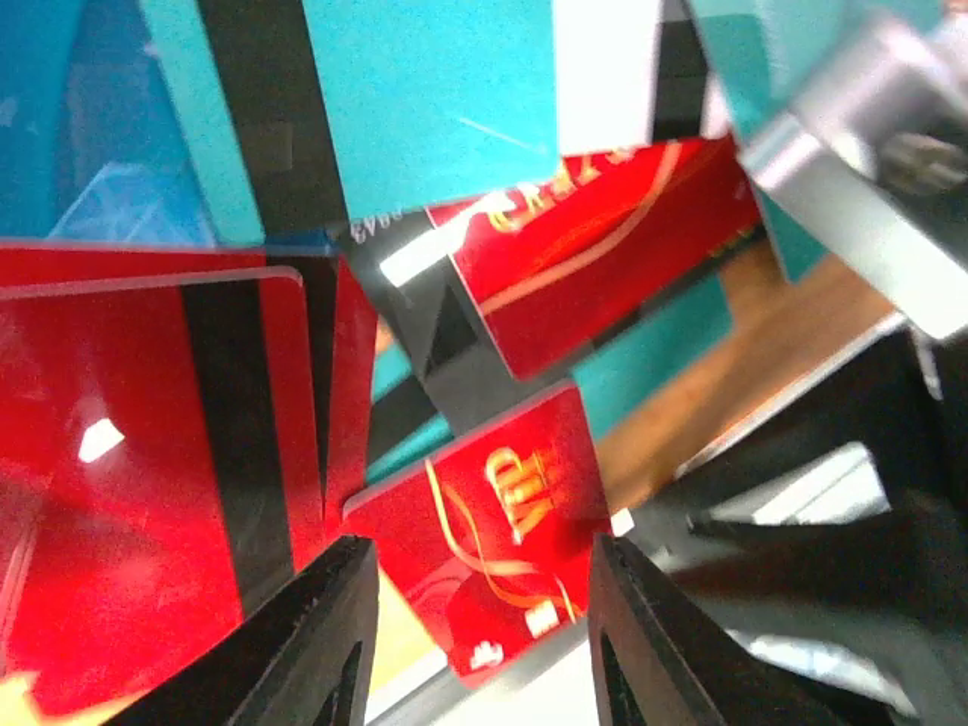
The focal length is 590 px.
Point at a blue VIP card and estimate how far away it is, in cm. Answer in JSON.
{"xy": [327, 112], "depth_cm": 8.1}
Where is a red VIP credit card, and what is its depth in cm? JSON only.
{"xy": [481, 533], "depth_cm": 13.4}
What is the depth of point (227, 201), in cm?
8.1
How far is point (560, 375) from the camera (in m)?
0.122
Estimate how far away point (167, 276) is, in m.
0.082
